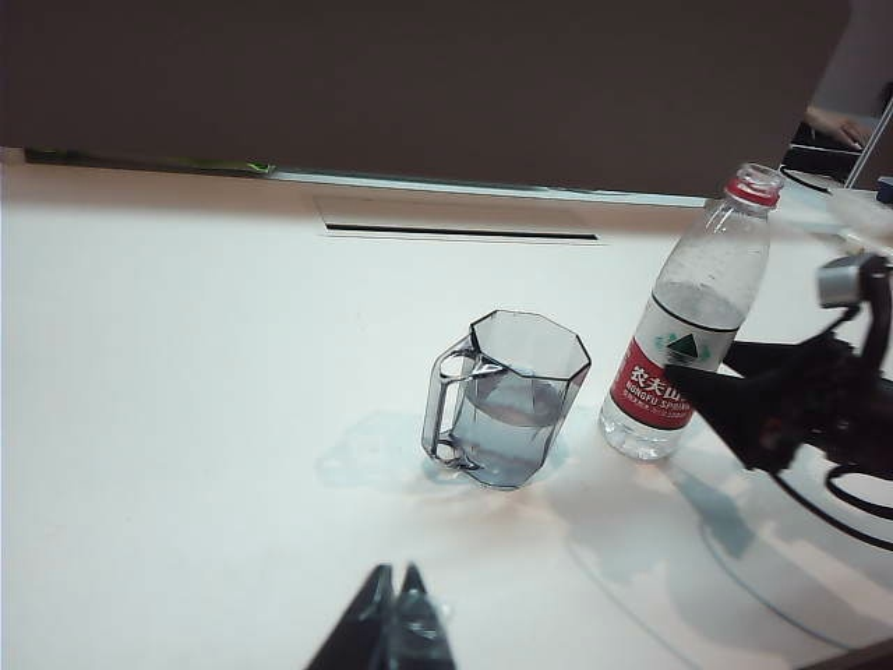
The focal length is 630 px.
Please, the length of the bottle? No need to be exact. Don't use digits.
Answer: twenty-three centimetres
